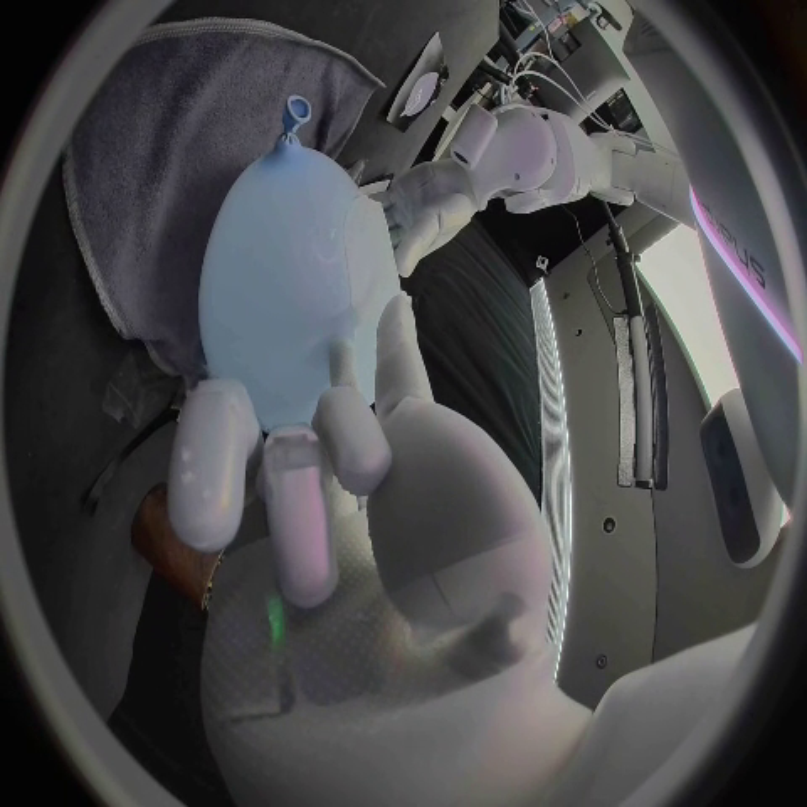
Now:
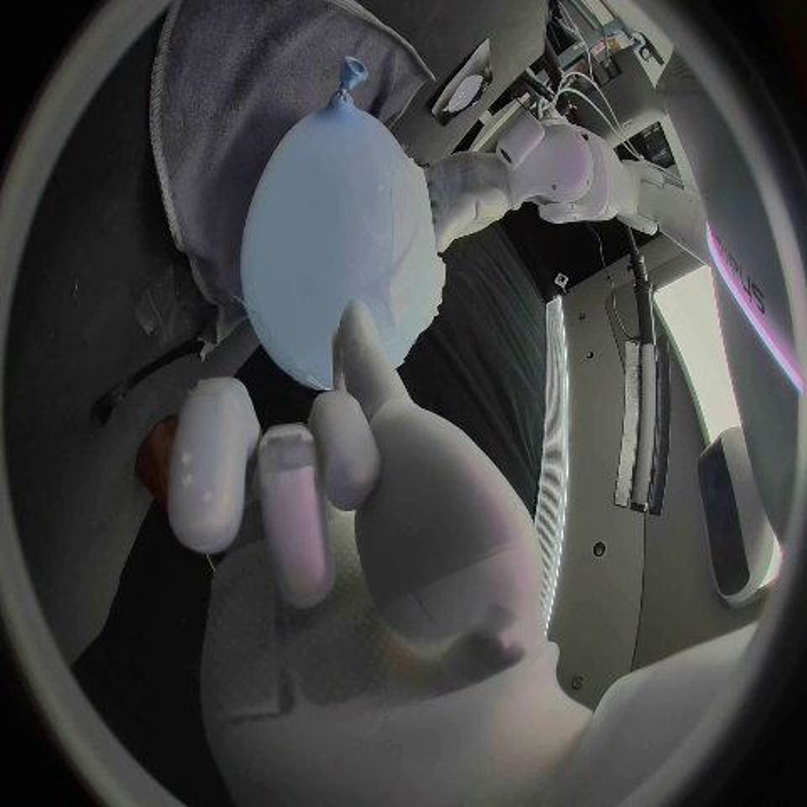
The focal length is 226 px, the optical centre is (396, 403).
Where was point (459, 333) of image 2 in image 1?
[445, 335]
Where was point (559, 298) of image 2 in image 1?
[541, 281]
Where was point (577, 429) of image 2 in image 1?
[573, 408]
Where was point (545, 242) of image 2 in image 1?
[522, 228]
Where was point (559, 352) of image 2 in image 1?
[547, 335]
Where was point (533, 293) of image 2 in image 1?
[515, 280]
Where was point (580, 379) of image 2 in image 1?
[571, 357]
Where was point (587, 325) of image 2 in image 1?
[572, 303]
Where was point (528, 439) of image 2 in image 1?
[526, 427]
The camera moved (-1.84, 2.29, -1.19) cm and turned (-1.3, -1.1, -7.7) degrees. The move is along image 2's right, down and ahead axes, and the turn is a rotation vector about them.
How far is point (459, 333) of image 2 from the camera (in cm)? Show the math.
Same point in image 1: (445, 335)
Lens distortion: too large to triangulate
Estimated depth: about 119.8 cm
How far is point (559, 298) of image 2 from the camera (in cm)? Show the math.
Same point in image 1: (541, 281)
Lens distortion: too large to triangulate
Estimated depth: about 206.4 cm
